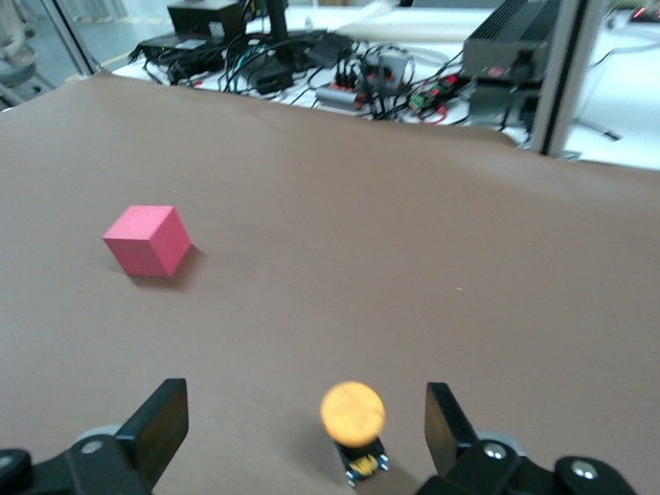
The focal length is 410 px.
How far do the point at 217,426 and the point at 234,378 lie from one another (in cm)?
4.3

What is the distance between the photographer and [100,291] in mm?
461

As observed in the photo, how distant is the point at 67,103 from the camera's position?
96.4 centimetres

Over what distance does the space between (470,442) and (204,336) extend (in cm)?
32.8

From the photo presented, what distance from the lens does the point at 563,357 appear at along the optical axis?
332 millimetres

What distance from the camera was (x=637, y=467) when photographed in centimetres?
26.7

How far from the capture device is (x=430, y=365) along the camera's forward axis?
13.45 inches

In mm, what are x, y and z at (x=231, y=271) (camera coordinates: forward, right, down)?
(459, -111, 27)

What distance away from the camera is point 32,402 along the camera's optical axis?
365mm

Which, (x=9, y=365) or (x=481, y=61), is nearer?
(x=9, y=365)

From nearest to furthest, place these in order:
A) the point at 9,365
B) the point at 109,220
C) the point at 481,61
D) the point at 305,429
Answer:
1. the point at 305,429
2. the point at 9,365
3. the point at 109,220
4. the point at 481,61

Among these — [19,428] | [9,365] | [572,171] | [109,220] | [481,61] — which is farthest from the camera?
[481,61]

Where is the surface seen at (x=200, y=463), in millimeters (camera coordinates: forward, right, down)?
(306, -99, 165)

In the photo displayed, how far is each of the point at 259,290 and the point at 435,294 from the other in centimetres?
18.2

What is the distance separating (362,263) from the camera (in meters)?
0.44

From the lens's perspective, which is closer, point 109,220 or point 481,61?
point 109,220

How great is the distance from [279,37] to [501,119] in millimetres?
574

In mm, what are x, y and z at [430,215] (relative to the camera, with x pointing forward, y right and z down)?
(486, 120, -39)

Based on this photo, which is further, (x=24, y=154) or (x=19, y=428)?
(x=24, y=154)

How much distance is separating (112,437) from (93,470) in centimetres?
1.7

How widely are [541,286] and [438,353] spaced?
0.421ft

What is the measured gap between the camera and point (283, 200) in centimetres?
54.8

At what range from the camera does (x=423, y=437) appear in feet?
0.98
